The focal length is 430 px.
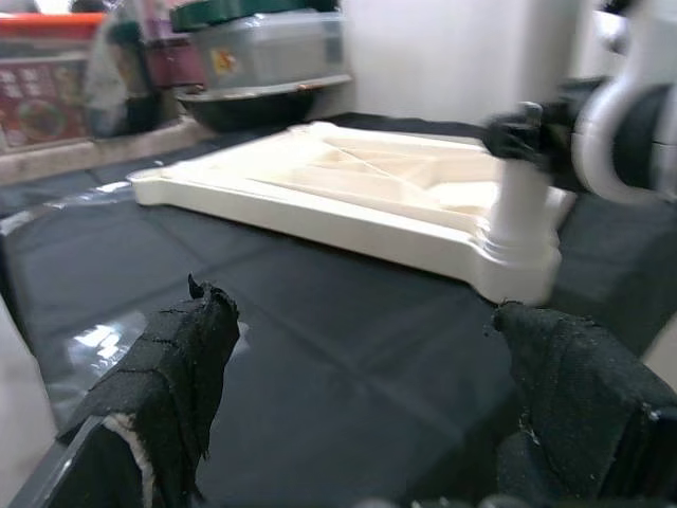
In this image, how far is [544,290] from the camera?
304 millimetres

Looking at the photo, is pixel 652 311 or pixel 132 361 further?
pixel 652 311

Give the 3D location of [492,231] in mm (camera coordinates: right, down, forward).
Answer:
(103, -15, 295)

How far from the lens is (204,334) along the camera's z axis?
0.085m

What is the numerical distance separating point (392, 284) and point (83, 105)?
98.8 centimetres

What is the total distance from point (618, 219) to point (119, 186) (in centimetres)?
65.4

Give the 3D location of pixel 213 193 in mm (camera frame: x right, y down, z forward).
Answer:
(-150, -69, 498)

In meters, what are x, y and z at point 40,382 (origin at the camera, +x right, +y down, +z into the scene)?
(-0.195, 0.084, 0.277)

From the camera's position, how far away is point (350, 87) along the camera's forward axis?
1064mm

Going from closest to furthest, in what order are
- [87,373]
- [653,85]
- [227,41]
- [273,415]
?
[653,85]
[273,415]
[87,373]
[227,41]

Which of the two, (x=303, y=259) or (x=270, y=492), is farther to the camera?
(x=303, y=259)

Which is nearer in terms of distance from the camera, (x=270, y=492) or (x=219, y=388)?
(x=219, y=388)

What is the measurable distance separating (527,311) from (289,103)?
0.934 meters

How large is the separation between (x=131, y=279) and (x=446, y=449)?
1.017 ft

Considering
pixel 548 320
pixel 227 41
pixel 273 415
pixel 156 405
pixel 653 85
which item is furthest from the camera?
pixel 227 41

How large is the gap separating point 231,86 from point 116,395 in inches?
39.94

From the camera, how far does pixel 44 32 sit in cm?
92.7

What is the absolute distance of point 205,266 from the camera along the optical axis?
0.405m

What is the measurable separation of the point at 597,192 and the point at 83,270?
431 millimetres

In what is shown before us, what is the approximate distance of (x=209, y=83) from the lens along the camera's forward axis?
102.0cm

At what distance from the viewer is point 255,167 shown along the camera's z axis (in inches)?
23.69

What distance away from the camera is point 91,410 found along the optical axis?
6.0 cm

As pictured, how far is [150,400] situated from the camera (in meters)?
0.064
